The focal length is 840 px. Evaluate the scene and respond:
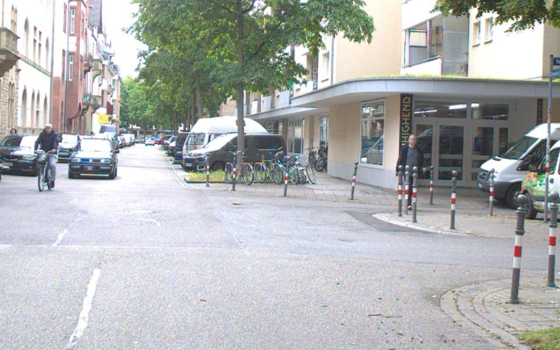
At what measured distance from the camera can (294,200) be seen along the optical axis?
21.0 m

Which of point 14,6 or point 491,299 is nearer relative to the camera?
point 491,299

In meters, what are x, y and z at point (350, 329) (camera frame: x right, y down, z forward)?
(0.56, 1.17, 6.74)

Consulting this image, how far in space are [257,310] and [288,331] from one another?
544mm

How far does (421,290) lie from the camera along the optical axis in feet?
29.1

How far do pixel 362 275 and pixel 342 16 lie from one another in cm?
2129

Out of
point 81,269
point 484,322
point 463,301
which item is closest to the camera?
point 484,322

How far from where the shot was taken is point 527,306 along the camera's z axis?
8.06m

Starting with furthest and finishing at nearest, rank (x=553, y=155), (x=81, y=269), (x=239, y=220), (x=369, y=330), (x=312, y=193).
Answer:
(x=312, y=193), (x=553, y=155), (x=239, y=220), (x=81, y=269), (x=369, y=330)

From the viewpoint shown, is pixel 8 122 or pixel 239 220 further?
pixel 8 122

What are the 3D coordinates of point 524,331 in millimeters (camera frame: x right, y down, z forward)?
(1992, 1211, 6981)

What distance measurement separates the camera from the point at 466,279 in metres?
9.94

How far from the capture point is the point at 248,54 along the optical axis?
104 ft

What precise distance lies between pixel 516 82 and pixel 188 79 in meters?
38.8

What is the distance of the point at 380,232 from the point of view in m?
14.5

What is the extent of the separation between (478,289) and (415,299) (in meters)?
1.41

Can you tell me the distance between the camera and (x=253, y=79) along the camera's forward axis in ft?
109

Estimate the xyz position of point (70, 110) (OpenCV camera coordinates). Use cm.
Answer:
(-1684, -497, 6693)

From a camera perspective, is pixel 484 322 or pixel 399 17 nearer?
pixel 484 322

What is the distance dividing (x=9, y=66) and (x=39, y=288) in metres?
30.1

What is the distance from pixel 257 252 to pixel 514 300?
367 cm

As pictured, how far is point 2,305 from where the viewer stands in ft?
24.0

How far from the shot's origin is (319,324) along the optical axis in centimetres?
693
